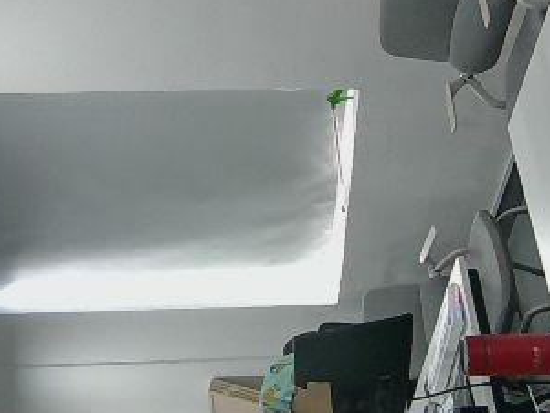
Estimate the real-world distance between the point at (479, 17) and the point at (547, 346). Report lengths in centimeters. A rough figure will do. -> 147 cm
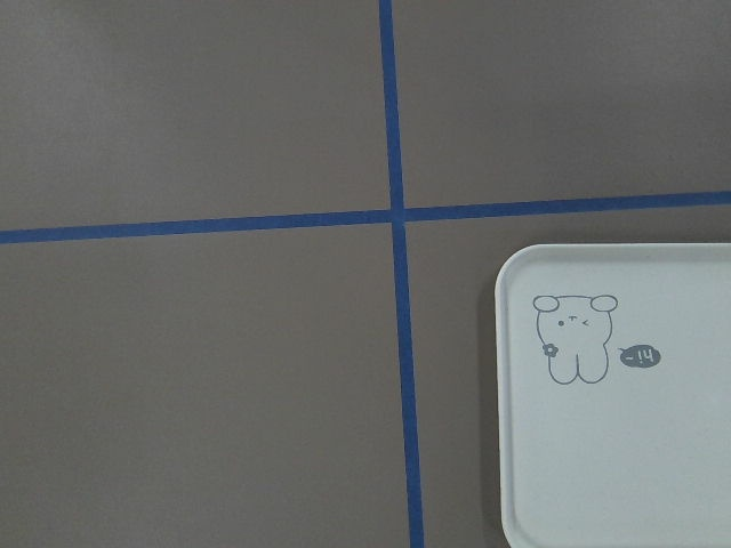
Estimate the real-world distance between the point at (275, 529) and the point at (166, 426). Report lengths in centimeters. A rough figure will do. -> 11 cm
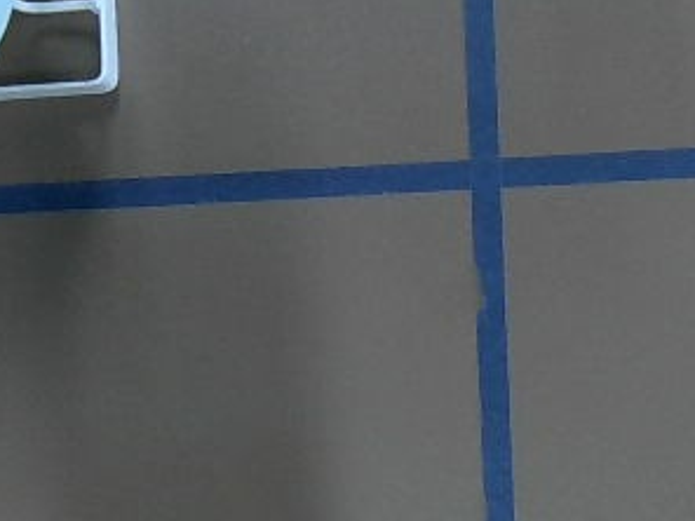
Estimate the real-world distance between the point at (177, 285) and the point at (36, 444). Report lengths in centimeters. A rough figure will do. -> 7 cm
